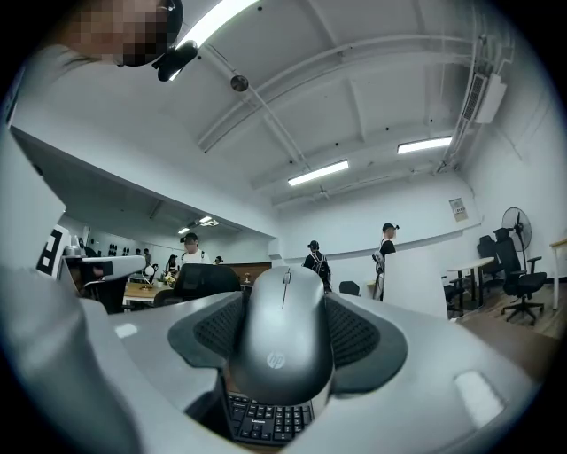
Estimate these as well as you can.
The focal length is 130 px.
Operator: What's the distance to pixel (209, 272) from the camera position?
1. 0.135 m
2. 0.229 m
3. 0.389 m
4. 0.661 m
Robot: 4
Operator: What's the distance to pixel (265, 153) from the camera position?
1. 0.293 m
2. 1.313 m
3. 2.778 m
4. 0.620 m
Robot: 3
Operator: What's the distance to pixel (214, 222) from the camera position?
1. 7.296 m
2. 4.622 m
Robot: 2
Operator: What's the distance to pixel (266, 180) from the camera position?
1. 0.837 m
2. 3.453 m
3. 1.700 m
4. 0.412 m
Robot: 2
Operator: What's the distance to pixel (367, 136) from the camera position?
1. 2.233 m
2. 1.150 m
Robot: 1
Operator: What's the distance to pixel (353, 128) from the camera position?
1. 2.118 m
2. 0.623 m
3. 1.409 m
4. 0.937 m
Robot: 1
